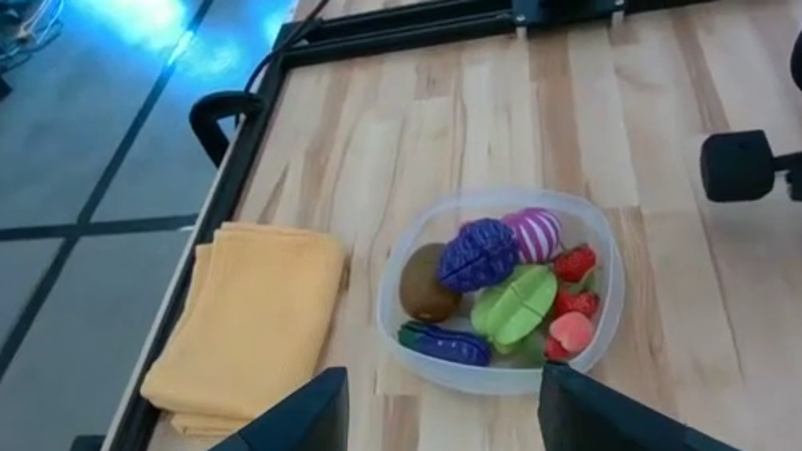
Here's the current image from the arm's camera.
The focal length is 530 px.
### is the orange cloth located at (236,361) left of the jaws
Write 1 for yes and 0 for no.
1

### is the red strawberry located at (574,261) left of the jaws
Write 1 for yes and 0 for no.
0

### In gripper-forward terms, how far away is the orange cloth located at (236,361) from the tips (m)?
0.277m

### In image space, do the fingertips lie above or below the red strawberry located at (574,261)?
below

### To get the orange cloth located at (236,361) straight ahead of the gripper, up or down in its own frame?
down

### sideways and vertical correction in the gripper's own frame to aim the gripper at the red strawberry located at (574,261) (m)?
0.126m right and 0.054m down

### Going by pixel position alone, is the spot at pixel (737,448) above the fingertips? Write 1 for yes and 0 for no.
0

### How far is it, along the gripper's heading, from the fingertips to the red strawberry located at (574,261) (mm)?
283mm

